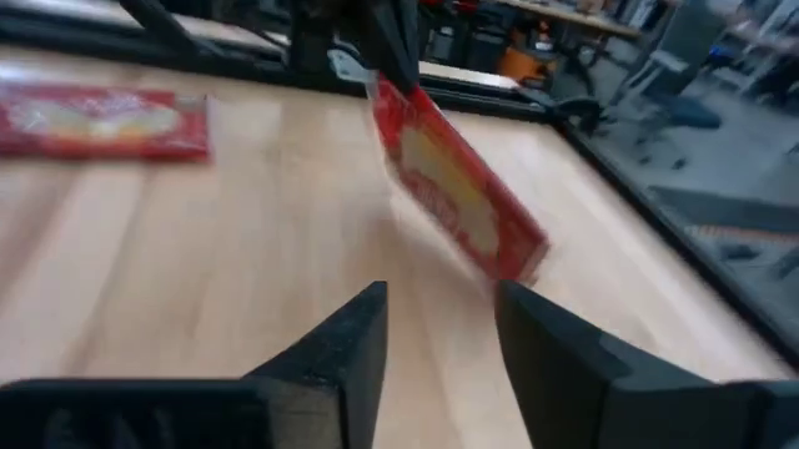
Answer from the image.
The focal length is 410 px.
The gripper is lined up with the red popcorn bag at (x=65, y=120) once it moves 266 mm to the left and 24 mm up.
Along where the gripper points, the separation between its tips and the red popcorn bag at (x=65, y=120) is 219 mm.
